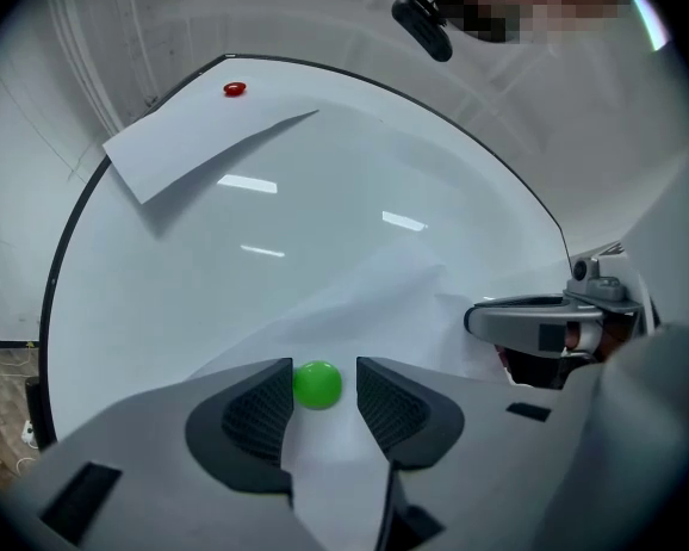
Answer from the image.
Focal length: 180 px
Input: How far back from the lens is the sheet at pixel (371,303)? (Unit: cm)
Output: about 12.7 cm
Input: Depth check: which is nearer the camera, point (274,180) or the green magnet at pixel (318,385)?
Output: the green magnet at pixel (318,385)
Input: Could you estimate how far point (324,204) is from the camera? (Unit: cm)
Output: about 13.5 cm
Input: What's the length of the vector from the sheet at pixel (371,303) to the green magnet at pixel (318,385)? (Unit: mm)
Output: about 65 mm
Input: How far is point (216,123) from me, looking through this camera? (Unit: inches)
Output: about 4.5 in
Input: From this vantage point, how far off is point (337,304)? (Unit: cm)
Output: about 12.0 cm
